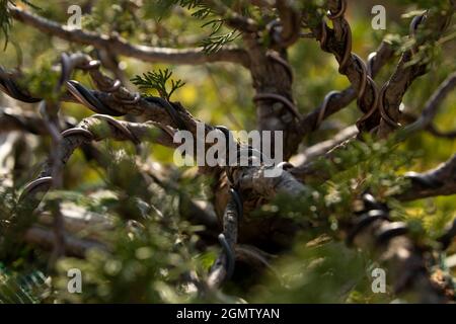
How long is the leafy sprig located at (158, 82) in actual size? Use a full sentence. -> Based on the photo, the length of the leafy sprig located at (158, 82) is estimated at 2.7cm.
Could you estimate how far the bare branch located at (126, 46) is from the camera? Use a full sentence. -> The distance between the camera and the bare branch located at (126, 46) comes out to 76.8cm.
